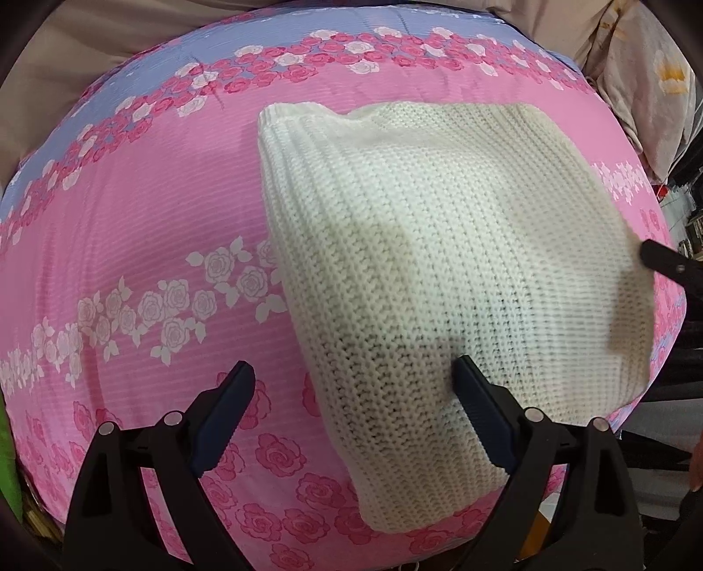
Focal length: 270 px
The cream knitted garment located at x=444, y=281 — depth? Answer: ~0.11m.
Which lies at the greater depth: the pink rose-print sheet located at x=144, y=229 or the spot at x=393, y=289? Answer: The pink rose-print sheet located at x=144, y=229.
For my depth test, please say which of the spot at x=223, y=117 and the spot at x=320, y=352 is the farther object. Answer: The spot at x=223, y=117.
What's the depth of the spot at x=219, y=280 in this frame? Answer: ~0.17m.
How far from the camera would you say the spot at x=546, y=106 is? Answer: ~0.25m.
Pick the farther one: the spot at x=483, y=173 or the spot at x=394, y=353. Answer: The spot at x=483, y=173.
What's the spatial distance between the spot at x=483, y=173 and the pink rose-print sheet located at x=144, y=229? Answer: ~0.25m.
